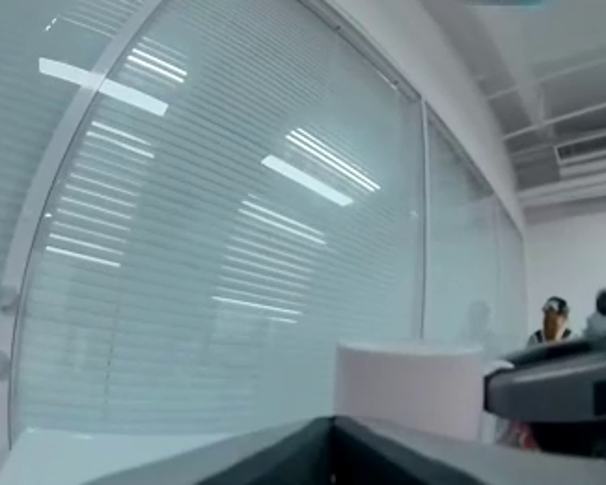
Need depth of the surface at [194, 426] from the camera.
0.53 meters
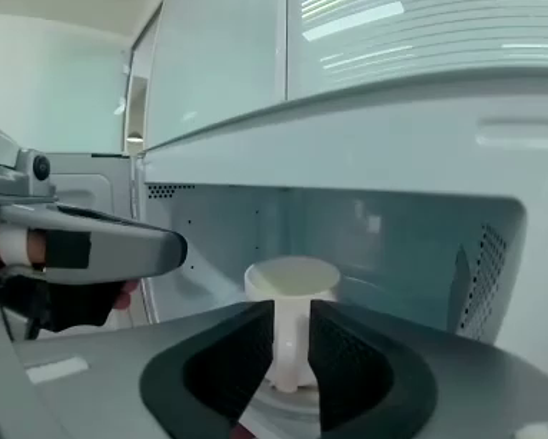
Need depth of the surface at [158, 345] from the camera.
0.07 meters
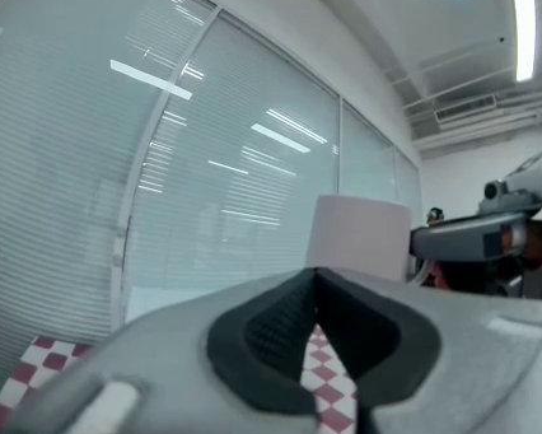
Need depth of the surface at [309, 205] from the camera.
1.27 meters
